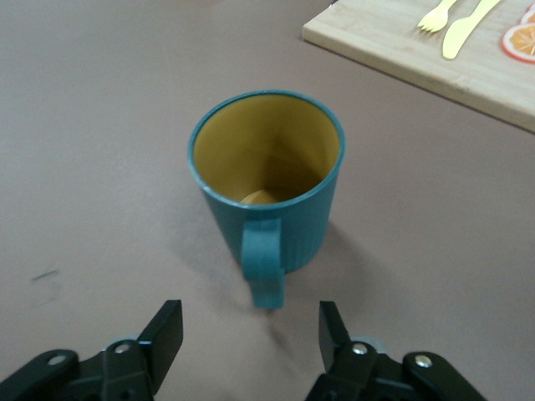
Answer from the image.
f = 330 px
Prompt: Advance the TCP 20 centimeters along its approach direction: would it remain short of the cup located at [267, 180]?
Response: No

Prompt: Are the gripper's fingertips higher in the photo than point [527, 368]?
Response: Yes

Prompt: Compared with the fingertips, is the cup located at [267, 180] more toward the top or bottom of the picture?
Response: Top

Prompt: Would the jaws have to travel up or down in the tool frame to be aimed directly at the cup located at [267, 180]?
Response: Up

